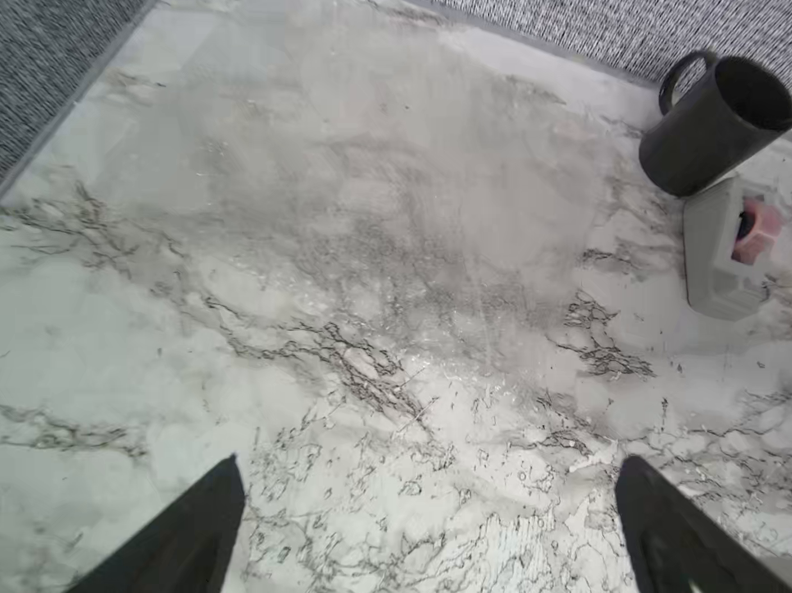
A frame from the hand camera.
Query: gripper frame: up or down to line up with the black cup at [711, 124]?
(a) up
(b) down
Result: (a)
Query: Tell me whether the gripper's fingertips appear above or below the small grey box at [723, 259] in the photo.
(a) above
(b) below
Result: (b)
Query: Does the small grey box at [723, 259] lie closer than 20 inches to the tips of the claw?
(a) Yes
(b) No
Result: (a)
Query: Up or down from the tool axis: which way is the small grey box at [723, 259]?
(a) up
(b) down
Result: (b)
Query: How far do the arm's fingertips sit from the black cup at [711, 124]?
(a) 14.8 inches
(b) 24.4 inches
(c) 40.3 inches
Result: (a)
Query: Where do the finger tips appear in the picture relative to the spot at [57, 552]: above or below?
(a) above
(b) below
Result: (a)
